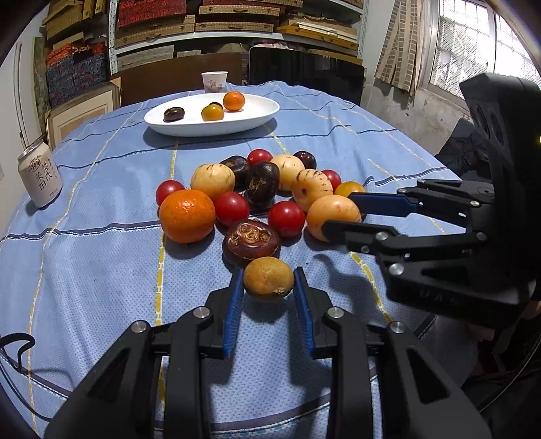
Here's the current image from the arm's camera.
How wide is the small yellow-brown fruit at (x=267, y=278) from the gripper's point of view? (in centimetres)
2.8
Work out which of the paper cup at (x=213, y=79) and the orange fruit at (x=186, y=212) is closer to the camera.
orange fruit
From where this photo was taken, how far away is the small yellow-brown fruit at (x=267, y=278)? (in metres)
0.106
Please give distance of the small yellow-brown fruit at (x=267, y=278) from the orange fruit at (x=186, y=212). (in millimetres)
76
